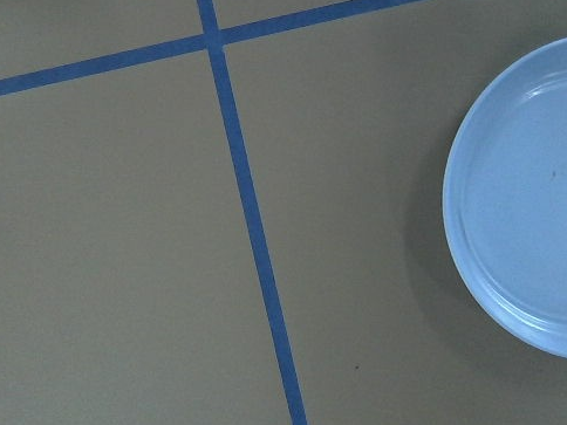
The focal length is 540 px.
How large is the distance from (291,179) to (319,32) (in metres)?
0.097

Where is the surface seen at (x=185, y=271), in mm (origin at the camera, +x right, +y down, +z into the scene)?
(-64, 38, 355)

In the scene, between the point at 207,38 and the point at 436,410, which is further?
the point at 436,410

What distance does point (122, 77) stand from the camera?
1.126ft

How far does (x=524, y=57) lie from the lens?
0.339 metres

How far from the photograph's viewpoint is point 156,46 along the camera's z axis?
34.3 cm

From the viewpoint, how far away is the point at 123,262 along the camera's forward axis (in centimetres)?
35.2

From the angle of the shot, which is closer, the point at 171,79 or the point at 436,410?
the point at 171,79

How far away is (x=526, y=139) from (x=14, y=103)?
33.1 cm

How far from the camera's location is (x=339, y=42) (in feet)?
1.152

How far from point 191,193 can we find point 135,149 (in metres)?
0.046

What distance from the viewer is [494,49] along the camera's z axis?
360 millimetres

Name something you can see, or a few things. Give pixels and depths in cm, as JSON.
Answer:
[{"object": "light-blue plate", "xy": [544, 193], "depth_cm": 36.4}]

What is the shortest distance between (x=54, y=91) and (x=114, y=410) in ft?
0.697

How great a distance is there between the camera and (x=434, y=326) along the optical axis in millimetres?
370

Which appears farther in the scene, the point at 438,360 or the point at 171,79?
the point at 438,360

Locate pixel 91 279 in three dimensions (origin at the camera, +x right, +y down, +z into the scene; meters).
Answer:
(-0.125, 0.044, 0.351)

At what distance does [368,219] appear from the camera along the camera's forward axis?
0.362 metres
